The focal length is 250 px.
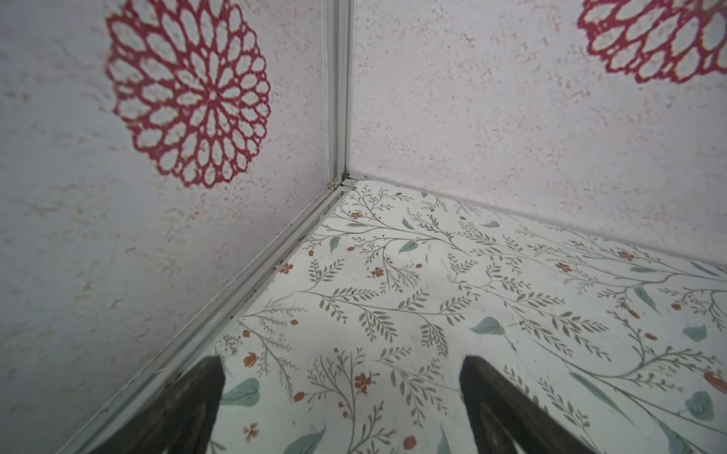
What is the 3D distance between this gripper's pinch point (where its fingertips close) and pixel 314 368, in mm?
135

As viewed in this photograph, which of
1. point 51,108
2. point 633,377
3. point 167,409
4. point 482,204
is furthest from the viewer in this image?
point 482,204

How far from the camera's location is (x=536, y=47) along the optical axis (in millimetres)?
315

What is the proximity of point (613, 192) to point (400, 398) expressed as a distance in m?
0.405

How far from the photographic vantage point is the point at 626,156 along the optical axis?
329mm

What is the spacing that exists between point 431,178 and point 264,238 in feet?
0.995

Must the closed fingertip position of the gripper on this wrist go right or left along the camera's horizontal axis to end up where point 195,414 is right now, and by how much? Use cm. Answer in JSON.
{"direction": "left", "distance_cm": 4.7}

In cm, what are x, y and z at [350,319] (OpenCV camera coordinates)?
(0.7, 8.6, 24.7)

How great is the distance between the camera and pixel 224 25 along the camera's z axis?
0.244 meters

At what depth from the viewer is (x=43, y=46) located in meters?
0.149

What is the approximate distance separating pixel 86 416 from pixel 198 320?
108 mm

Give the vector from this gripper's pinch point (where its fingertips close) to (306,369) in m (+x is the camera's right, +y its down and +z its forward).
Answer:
(-0.029, 0.062, 0.119)

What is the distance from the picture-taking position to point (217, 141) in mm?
269

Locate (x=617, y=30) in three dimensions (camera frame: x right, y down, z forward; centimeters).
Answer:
(30.5, -20.0, 28.1)

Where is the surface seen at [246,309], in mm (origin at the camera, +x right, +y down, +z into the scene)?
(-97, 80, 259)

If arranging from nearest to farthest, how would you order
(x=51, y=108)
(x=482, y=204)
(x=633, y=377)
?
(x=51, y=108) < (x=633, y=377) < (x=482, y=204)

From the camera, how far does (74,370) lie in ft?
0.674

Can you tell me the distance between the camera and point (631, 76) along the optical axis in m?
0.294

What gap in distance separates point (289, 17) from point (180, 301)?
1.116 ft

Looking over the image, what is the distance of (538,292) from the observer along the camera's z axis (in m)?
0.273

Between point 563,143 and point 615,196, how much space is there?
0.101 metres

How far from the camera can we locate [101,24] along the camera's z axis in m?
0.168

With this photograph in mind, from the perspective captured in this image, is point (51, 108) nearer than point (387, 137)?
Yes

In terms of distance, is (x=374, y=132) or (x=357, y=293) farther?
(x=374, y=132)

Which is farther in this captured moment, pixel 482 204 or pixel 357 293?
pixel 482 204

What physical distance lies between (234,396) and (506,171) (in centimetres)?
44.7

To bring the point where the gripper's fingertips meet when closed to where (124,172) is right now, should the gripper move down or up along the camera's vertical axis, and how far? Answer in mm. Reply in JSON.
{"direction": "up", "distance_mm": 90}
